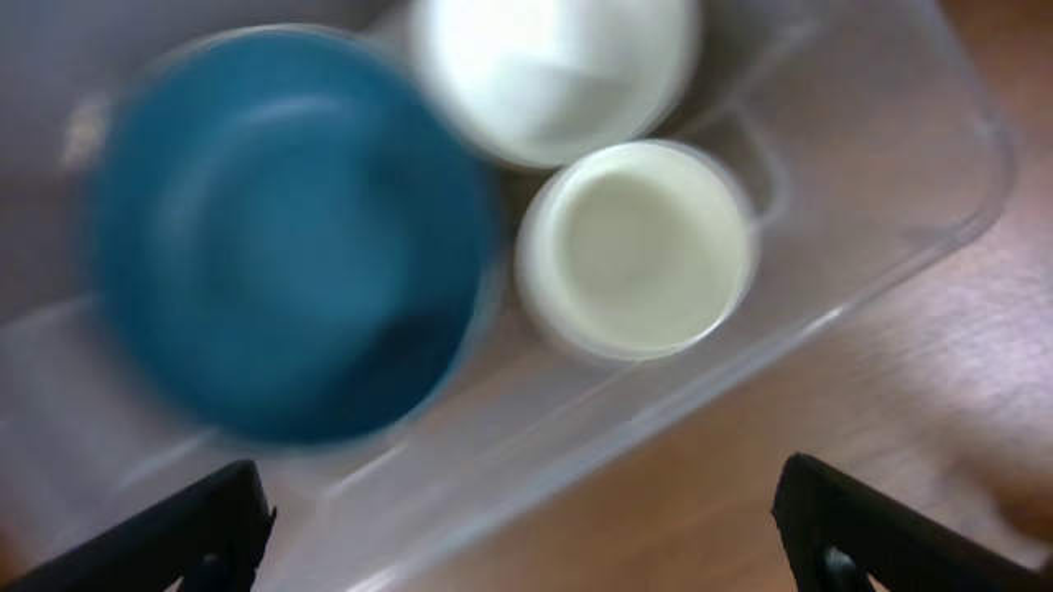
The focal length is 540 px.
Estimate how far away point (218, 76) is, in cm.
25.6
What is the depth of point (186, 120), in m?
0.267
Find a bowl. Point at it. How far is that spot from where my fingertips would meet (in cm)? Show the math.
Where the fingertips would meet: pixel (523, 486), depth ≈ 9.5 cm
Bowl: pixel (293, 229), depth ≈ 30.5 cm
Forward = object depth − fingertip depth = 30.5 − 9.5 = 21.0 cm
Right of the fingertips ≈ -13.4 cm
Down from the fingertips ≈ -7.3 cm
Total distance = √(forward² + right² + down²) = √(21.0² + (-13.4)² + (-7.3)²) = 26.0 cm
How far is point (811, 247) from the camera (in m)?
0.316
